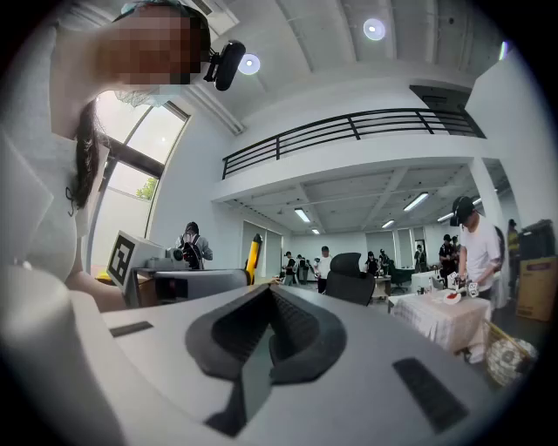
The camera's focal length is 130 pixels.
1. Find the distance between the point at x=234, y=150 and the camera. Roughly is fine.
About 332 cm.
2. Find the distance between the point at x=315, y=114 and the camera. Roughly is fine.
About 239 cm.
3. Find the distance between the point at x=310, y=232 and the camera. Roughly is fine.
About 482 cm.
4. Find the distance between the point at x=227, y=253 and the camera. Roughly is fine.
About 320 cm.
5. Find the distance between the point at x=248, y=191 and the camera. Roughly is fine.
About 247 cm.
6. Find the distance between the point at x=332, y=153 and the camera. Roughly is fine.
About 181 cm.
